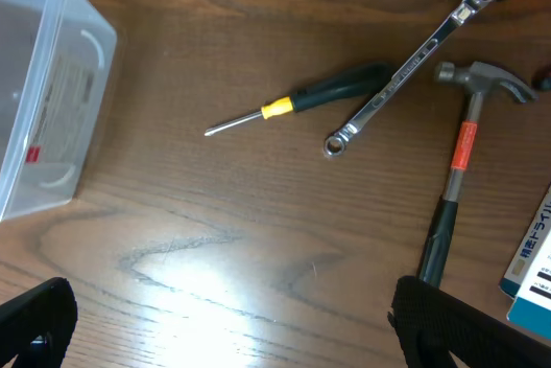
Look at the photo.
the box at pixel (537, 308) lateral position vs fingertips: Right 211 mm
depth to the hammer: 242 mm
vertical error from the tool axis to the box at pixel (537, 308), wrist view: Down 103 mm
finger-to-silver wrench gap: 274 mm
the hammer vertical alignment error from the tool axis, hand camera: Up 39 mm
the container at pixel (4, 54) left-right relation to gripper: Left
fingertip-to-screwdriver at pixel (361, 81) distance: 215 mm
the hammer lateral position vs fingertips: Right 183 mm
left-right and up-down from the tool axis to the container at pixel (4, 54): Left 211 mm; up 47 mm
